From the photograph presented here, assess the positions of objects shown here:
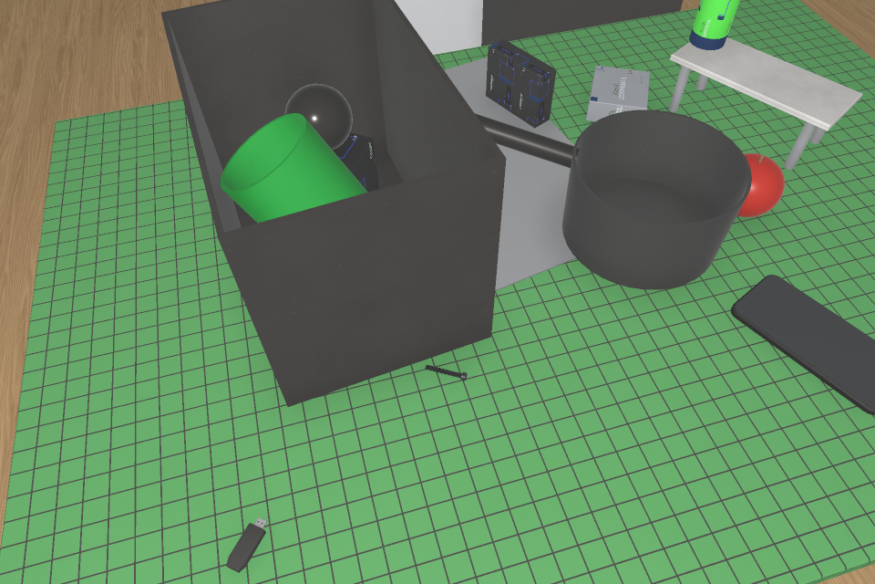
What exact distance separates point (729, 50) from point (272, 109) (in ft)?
1.809

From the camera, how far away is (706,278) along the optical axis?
666 mm

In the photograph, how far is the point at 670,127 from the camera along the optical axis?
691 mm

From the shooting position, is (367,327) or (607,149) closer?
(367,327)

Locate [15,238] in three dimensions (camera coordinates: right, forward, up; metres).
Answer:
(-1.031, 1.584, 0.130)

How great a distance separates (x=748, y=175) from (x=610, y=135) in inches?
5.84

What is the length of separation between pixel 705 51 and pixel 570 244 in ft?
1.059

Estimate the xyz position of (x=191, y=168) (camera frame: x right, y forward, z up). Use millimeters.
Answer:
(-298, 787, 150)

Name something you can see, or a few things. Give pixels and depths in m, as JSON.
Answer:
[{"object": "plug", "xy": [246, 546], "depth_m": 0.501}]

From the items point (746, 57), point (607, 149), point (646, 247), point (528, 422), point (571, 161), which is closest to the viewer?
point (528, 422)

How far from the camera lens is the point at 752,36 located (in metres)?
0.945

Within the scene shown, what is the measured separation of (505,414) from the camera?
57.5 centimetres

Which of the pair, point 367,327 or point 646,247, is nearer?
point 367,327

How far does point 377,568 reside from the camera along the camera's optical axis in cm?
49.7

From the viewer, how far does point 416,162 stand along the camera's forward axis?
676 mm

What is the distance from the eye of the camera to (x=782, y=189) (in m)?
0.681

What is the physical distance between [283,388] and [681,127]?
0.484 m

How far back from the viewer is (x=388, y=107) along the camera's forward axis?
71.6cm
